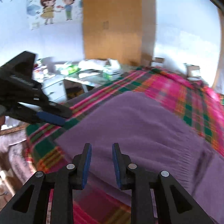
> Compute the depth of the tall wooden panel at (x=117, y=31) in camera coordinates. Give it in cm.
88.0 cm
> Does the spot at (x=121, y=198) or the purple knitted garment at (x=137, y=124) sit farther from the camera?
the purple knitted garment at (x=137, y=124)
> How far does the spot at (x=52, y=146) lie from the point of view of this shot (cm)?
16.7 cm
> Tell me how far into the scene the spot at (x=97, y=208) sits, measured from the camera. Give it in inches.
3.7 in
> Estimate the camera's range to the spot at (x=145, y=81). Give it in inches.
15.9 in
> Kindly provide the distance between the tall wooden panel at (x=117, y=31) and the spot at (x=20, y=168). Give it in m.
1.342 m
